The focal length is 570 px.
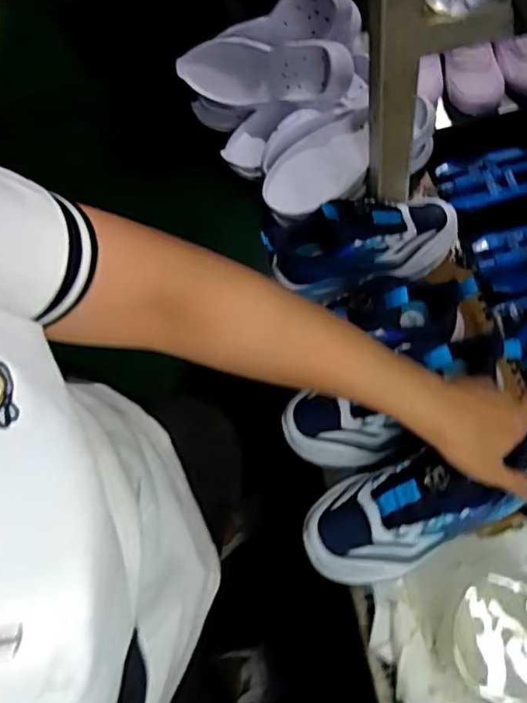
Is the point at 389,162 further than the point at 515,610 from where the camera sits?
Yes

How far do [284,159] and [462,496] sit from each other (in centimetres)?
43.8

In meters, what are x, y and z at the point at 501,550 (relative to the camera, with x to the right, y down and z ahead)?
(0.230, 0.178, 0.549)

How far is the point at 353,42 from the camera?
71.6cm

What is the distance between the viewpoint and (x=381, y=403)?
0.403 meters

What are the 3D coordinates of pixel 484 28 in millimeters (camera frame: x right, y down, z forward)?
(198, -290, 434)

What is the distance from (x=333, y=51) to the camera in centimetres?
64.3

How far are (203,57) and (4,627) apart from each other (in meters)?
0.720

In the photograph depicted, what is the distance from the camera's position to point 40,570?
250 mm

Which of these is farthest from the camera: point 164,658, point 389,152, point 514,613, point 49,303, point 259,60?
point 259,60

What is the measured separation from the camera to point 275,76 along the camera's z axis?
0.705m

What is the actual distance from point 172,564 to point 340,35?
0.619 metres

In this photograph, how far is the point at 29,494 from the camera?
24.7 centimetres

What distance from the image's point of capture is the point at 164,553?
434 millimetres

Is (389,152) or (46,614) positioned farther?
(389,152)

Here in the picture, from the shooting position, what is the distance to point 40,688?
0.795ft

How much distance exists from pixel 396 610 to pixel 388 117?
1.577 feet

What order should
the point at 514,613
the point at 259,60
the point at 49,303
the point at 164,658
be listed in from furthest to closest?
the point at 259,60 > the point at 514,613 > the point at 164,658 > the point at 49,303

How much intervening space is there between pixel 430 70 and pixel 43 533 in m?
0.773

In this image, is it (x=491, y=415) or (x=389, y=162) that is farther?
(x=389, y=162)

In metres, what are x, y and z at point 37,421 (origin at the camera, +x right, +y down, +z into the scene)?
(-0.083, 0.021, 0.251)

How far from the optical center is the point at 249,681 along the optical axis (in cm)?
118.3

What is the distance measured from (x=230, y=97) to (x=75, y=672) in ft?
2.243
